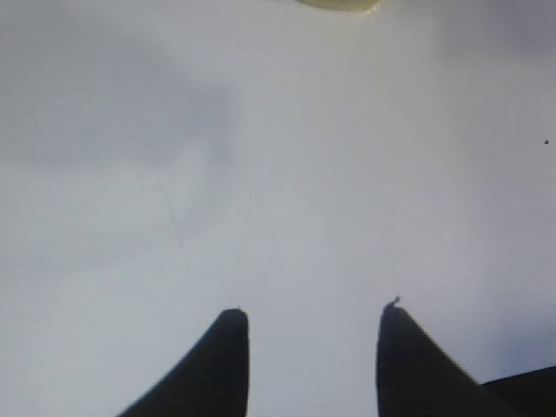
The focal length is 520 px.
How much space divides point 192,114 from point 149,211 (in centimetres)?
6.2

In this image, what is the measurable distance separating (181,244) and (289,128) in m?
0.09

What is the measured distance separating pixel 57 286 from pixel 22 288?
0.02 m

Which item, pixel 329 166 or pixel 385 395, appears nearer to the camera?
pixel 385 395

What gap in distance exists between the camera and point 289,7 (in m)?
0.29

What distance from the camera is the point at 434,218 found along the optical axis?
31.1 centimetres

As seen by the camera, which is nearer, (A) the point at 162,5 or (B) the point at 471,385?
(B) the point at 471,385

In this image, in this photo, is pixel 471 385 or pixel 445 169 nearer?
pixel 471 385

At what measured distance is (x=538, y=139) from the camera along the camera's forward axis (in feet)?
1.00

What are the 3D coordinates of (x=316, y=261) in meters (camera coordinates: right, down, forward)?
(0.023, 0.032, 0.314)

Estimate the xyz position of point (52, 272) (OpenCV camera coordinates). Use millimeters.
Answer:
(-131, 37, 315)

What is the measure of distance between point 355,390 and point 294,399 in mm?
39

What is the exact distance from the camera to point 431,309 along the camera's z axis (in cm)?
31.9

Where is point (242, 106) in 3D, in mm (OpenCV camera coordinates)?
(-20, -59, 301)

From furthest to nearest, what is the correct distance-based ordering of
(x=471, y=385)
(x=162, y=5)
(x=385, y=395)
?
(x=162, y=5)
(x=385, y=395)
(x=471, y=385)

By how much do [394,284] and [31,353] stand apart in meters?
0.22

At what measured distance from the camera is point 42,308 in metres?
0.32

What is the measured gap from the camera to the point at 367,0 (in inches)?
11.02

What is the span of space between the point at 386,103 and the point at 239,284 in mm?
137

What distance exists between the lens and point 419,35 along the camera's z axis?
0.972 feet

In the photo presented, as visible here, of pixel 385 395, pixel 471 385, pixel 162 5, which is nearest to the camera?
pixel 471 385

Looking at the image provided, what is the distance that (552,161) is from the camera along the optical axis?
0.31m

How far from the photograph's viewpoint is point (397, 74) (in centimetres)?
29.9
